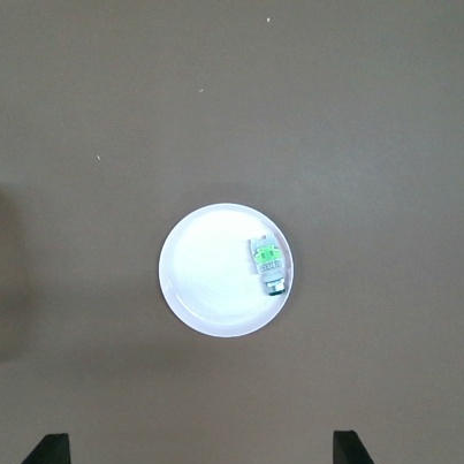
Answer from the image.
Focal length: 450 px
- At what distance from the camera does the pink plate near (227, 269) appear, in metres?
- 0.621 m
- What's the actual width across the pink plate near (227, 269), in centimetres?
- 18.5 cm
